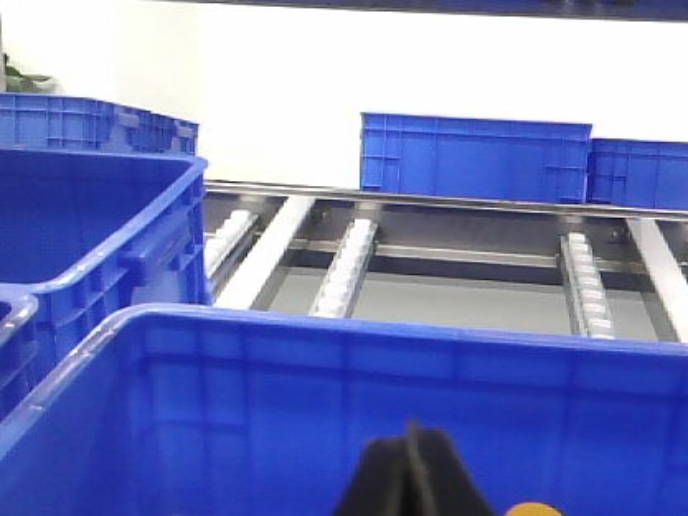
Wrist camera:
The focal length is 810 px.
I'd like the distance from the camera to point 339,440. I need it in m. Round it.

0.53 m.

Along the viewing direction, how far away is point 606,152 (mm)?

1792 mm.

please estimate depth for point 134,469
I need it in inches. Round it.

21 in.

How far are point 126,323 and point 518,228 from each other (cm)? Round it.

76 cm.

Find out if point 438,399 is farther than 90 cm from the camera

No.

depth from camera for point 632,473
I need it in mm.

503 mm.

